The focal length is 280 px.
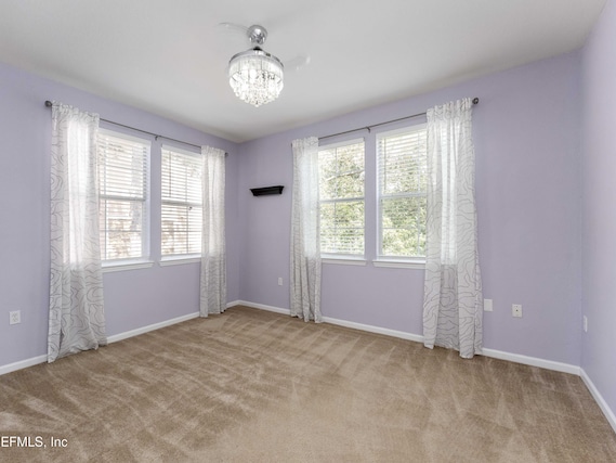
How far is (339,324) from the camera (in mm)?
3687

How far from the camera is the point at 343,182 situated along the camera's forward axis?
3725 millimetres

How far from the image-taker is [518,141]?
2681mm

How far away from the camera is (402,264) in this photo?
3270mm

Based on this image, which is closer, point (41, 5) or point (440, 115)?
point (41, 5)

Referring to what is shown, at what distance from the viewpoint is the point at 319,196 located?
153 inches

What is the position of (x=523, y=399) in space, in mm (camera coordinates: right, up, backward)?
(1513, -1184, -2085)

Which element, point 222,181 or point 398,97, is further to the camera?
point 222,181

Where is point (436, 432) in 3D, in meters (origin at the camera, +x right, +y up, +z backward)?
(0.76, -1.20, -1.74)

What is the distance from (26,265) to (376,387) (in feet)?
10.5

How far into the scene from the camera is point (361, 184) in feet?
11.8

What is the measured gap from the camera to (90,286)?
280 centimetres

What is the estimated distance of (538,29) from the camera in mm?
2177

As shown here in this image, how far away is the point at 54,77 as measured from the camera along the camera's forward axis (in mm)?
2562

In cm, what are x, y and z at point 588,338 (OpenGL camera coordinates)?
(212, -81, -227)

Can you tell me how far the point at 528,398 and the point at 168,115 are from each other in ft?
14.7

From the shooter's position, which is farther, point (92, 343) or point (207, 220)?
point (207, 220)

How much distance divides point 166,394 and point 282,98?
2.99 m

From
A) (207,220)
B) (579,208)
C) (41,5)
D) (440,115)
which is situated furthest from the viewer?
(207,220)

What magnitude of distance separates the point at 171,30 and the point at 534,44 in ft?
9.24

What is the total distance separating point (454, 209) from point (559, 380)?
5.21 ft

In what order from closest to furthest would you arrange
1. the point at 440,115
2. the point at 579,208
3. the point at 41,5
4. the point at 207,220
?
the point at 41,5, the point at 579,208, the point at 440,115, the point at 207,220

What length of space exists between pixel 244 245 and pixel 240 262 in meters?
0.30
